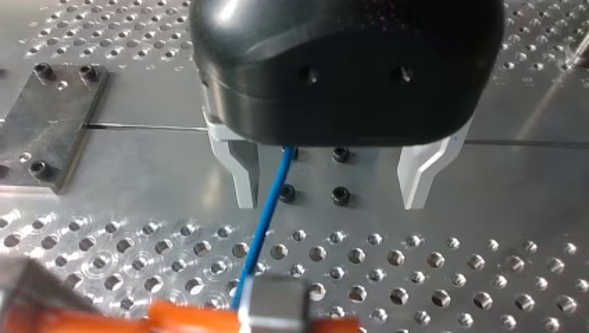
**How far into the scene is the surface at (556, 299), counting from the camera (mm)? A rough figure will do.**
Roughly 205mm.

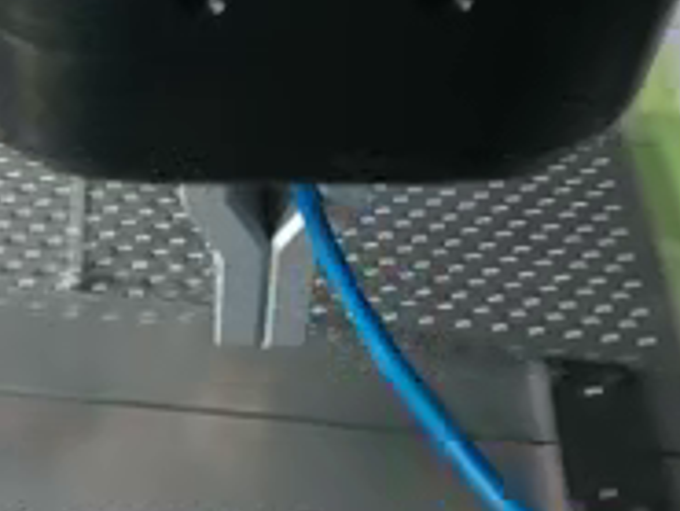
**How far into the scene is the surface at (31, 281), counting from the camera (mm)? A rough figure will do.**
Roughly 587mm.

